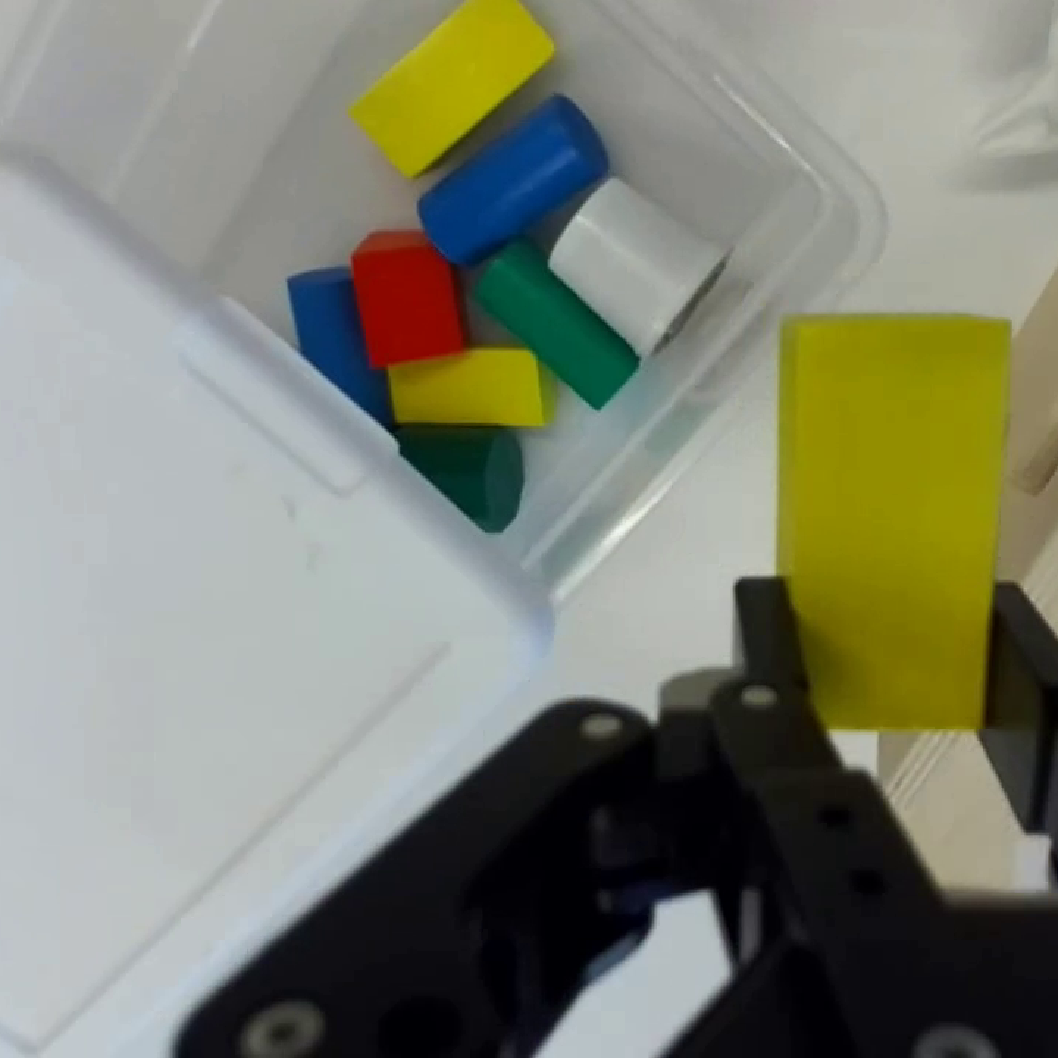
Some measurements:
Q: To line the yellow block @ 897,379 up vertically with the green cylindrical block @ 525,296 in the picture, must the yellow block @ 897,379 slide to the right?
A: no
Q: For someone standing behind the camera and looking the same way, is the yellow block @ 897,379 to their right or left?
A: right
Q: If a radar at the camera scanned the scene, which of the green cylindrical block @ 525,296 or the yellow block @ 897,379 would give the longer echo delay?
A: the green cylindrical block
